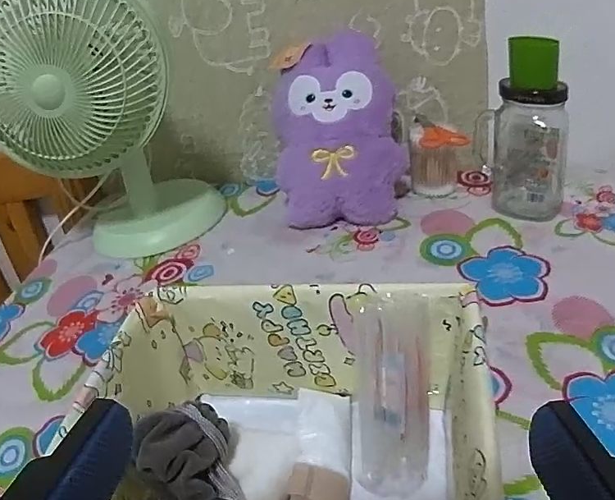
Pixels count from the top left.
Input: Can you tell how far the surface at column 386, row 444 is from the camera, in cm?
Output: 24.6 cm
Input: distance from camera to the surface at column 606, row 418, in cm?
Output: 27.4 cm
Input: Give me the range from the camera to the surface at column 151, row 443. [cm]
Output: 22.7 cm
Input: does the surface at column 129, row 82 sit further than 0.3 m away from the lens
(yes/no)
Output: Yes
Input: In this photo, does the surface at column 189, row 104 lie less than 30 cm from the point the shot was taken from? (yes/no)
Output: No
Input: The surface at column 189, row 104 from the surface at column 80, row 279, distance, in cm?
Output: 27.1 cm
